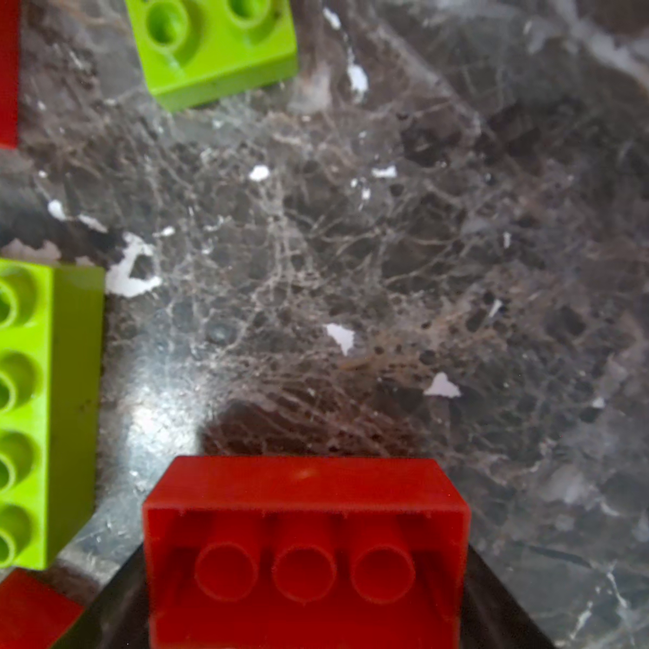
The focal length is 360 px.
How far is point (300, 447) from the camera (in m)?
0.10
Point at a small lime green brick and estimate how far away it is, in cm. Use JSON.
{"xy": [214, 48], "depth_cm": 7.2}
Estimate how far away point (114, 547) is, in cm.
10.2
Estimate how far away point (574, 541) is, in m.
0.10
